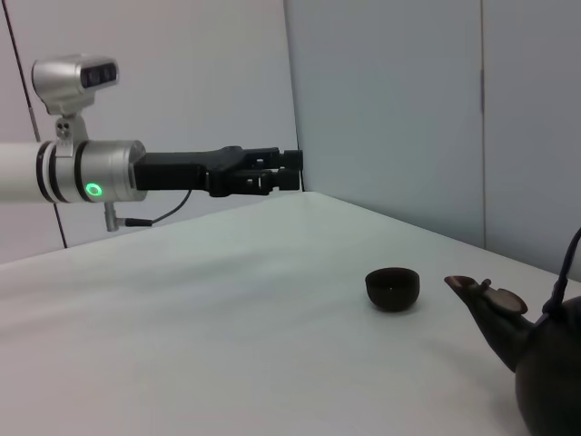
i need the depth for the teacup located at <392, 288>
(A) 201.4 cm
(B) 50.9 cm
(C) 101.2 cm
B

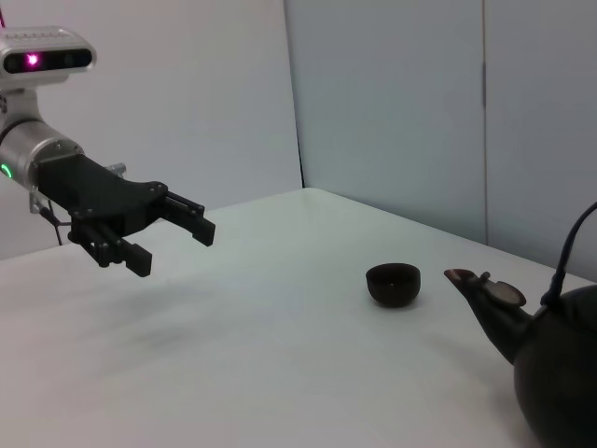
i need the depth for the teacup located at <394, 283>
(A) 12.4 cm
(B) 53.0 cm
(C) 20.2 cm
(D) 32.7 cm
B

